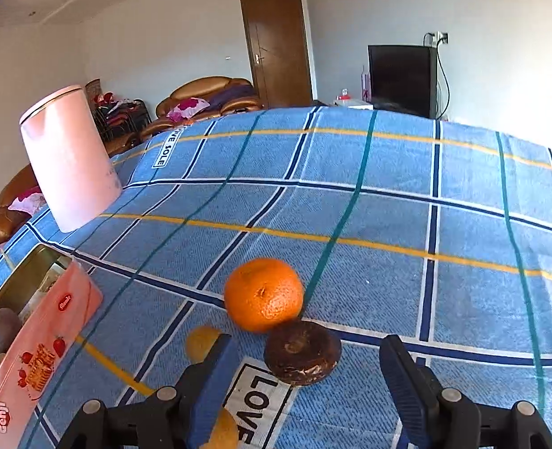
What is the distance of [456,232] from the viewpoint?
0.19 meters

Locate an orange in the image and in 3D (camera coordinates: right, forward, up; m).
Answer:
(265, 294), at (-0.006, 0.140, -0.036)

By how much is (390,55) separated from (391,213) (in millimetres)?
1711

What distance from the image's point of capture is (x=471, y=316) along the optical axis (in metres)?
0.13

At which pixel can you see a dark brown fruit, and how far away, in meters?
(302, 358), 0.116 meters

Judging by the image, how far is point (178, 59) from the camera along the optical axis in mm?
3390

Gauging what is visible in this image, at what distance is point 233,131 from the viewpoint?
0.37 metres

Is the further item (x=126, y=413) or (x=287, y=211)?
(x=287, y=211)

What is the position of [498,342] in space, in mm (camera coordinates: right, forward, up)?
(128, 109, -64)

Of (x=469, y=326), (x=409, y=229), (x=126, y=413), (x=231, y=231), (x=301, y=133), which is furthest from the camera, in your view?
(x=301, y=133)

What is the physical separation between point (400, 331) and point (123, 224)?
1.056ft

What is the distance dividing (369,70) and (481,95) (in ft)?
3.24

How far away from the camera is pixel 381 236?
20.5 centimetres

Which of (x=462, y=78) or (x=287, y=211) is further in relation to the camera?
(x=462, y=78)

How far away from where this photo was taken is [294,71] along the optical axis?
3837 mm

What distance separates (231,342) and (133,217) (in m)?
0.28

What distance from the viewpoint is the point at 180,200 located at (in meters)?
0.32

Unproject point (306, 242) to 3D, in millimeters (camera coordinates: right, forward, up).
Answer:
(24, 215, -14)

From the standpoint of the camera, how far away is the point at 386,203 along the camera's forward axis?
0.784 ft
